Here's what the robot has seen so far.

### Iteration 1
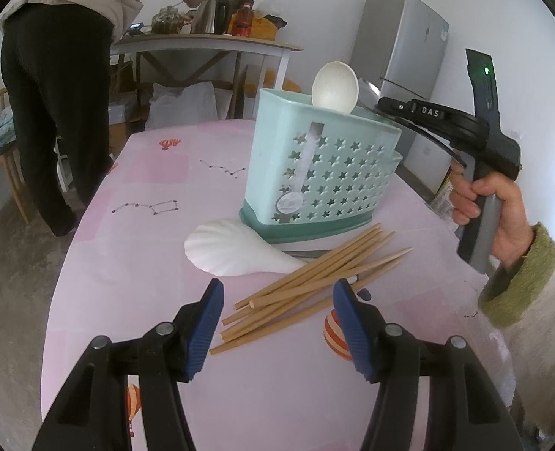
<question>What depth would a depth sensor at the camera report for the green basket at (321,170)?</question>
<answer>Around 193 millimetres</answer>
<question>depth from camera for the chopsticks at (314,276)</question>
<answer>Around 196 millimetres</answer>
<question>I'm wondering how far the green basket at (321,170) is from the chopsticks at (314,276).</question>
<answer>Around 91 millimetres</answer>
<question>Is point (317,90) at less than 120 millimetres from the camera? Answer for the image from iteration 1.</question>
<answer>No</answer>
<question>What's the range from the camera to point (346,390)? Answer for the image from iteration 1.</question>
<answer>Around 134 millimetres</answer>

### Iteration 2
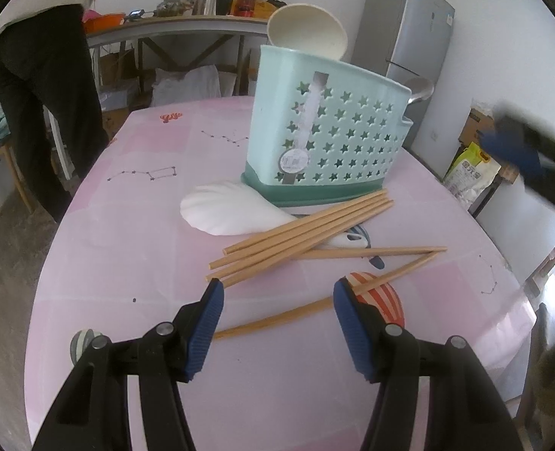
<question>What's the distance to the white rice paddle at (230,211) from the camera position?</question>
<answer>Around 179 millimetres</answer>
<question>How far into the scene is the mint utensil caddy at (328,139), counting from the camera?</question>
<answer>Around 183 millimetres</answer>
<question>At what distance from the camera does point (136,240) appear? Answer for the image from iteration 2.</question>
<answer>Around 157 millimetres</answer>
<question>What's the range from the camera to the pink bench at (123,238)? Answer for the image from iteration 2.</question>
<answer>Around 156 millimetres</answer>
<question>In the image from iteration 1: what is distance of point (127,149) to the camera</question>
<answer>Around 330 millimetres</answer>
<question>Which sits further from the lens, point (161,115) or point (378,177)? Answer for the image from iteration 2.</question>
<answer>Point (161,115)</answer>
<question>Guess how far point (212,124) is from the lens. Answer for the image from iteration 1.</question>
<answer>Around 483 millimetres</answer>
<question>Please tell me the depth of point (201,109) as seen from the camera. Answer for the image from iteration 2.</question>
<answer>Around 393 millimetres</answer>
